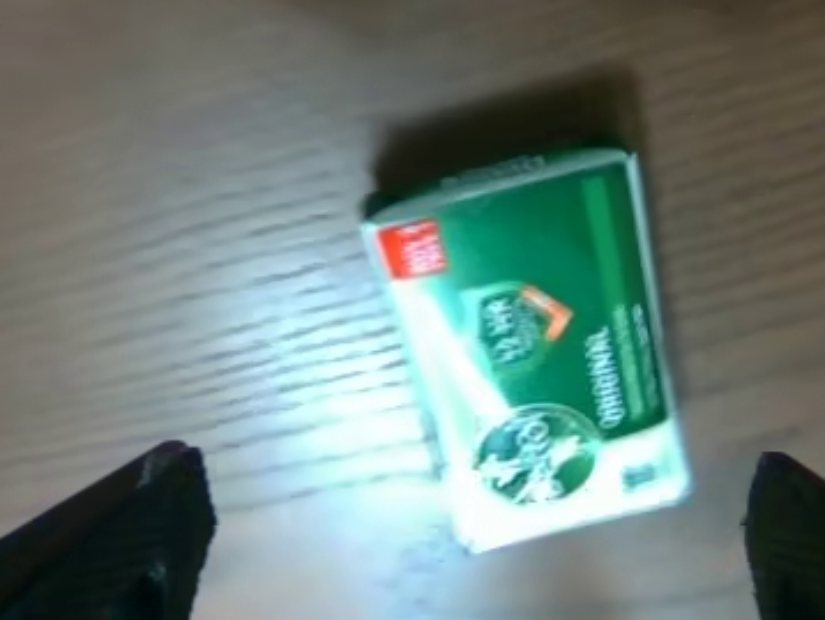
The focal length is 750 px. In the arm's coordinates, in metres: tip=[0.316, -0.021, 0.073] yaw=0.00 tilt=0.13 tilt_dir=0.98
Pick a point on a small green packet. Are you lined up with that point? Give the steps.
Small green packet: pixel (531, 356)
Where the gripper would land: (448, 313)
Offset right in the image ≈ 0.017 m
Offset up in the image ≈ -0.010 m
Image right, in the arm's axes = (cos(yaw), sin(yaw)) = (cos(0.00), sin(0.00)) = (1.000, 0.000)
Image up, in the arm's axes = (-sin(yaw), cos(yaw)) = (0.000, 1.000)
Move = offset right × image right + offset up × image up = 0.017 × (1.000, 0.000) + (-0.010) × (0.000, 1.000) = (0.017, -0.010) m
Target = tip + move = (0.316, -0.021) + (0.017, -0.010) = (0.333, -0.031) m
Length of the move = √(0.017² + (-0.010)²) = 0.01972 m
Lined up (within 0.02 m)? 0.01972 < 0.02, so yes
